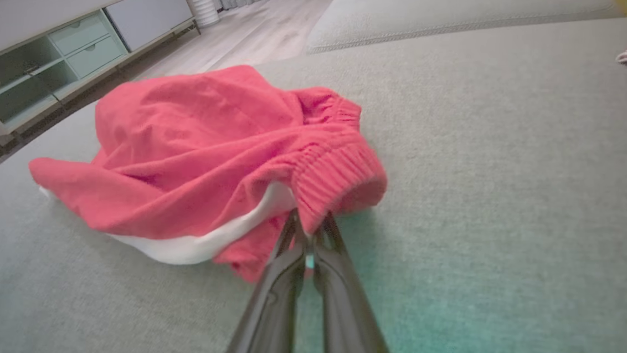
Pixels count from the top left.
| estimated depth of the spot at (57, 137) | 0.383 m |
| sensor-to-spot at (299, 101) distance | 0.189 m |
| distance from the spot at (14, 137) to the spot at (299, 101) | 2.085 m |
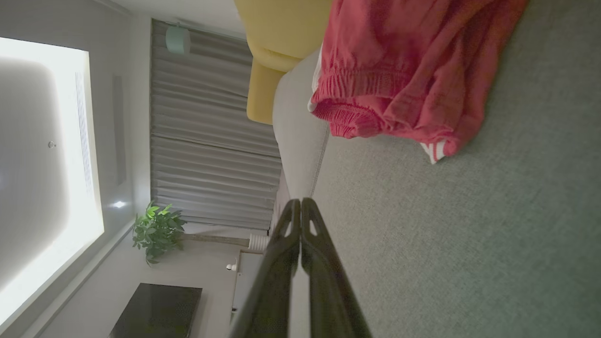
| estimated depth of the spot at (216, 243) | 3.533 m |
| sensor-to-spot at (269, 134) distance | 3.738 m |
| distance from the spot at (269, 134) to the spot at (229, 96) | 0.792 m |
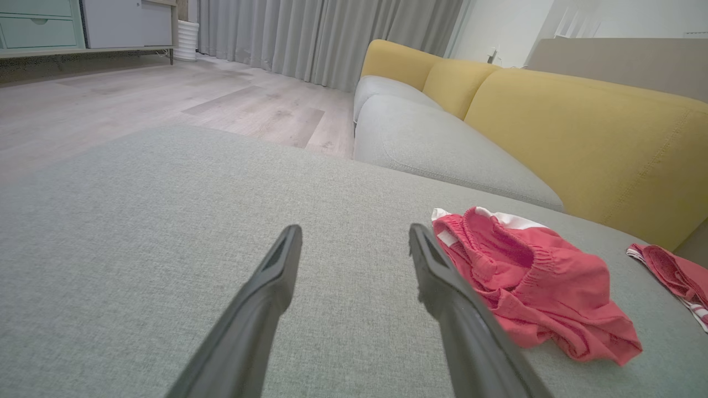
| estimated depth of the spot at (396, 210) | 0.340 m |
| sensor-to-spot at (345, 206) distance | 0.322 m |
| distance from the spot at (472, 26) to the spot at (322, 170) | 3.031 m |
